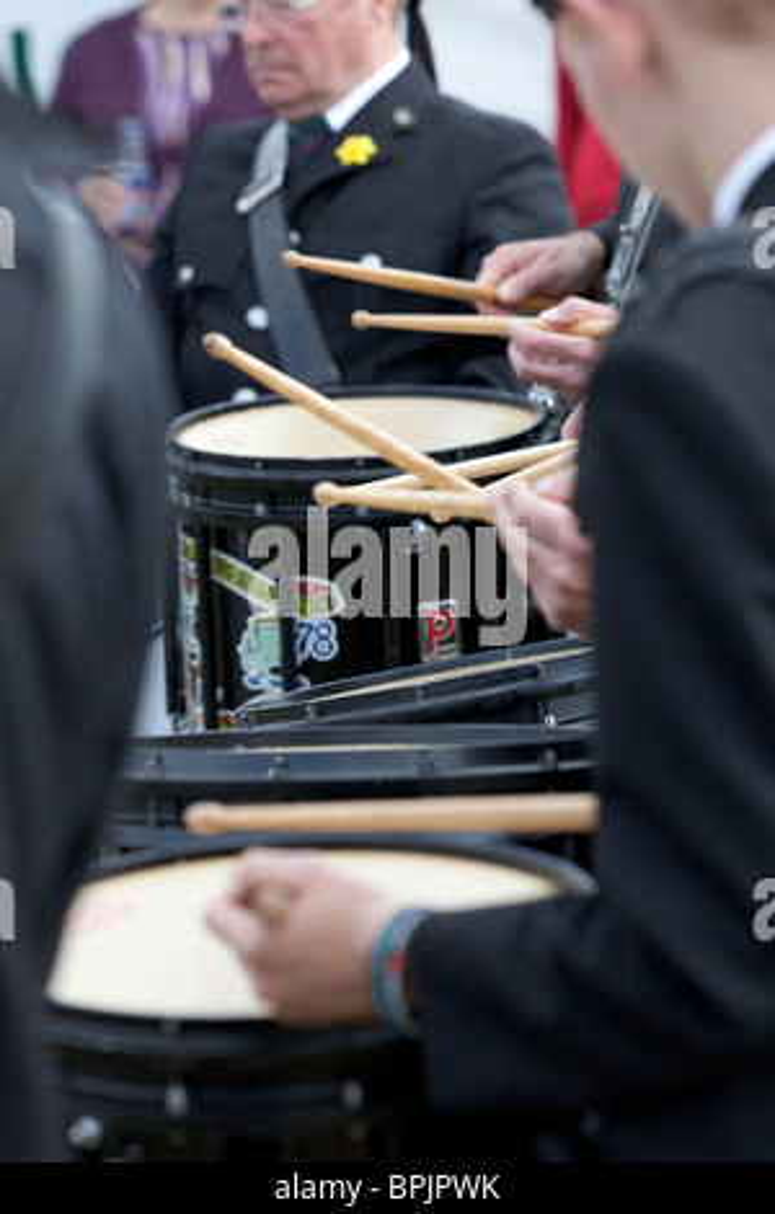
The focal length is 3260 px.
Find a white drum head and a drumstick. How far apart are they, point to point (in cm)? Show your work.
White drum head: pixel (192, 964), depth ≈ 214.7 cm
Drumstick: pixel (406, 814), depth ≈ 220.2 cm
Difference across the image ≈ 17.1 cm
Depth difference = 220.2 − 214.7 = 5.5 cm
Distance = √(difference across the image² + depth difference²) = √(17.1² + 5.5²) = 18.0 cm
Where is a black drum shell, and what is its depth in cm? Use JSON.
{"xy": [337, 771], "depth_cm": 240.0}
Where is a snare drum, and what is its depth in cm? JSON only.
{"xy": [223, 1044], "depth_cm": 203.4}
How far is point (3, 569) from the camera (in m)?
1.64
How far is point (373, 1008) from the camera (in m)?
2.03
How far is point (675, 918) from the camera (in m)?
1.88
